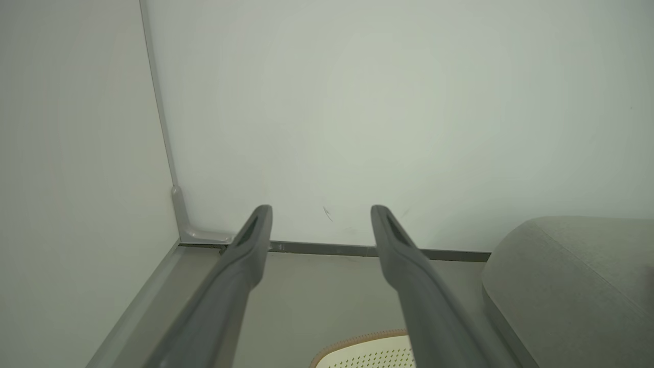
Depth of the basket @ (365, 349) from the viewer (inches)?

The basket @ (365, 349) sits about 20.0 inches away.

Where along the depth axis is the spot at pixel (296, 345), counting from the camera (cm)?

64.1 centimetres from the camera.

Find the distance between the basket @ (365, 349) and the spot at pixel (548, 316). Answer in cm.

Roughly 39.4 centimetres.

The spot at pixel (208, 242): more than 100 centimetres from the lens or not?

no

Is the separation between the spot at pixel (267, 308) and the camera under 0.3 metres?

no

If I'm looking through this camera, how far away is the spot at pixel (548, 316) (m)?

The spot at pixel (548, 316) sits about 0.499 metres away.

